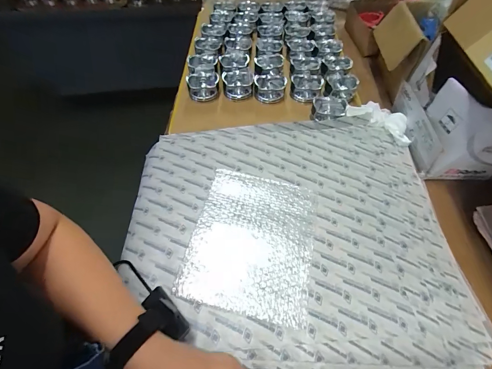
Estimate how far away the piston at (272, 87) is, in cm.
72.7
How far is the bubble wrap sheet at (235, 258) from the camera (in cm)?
48.5
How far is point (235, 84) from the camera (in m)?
0.713
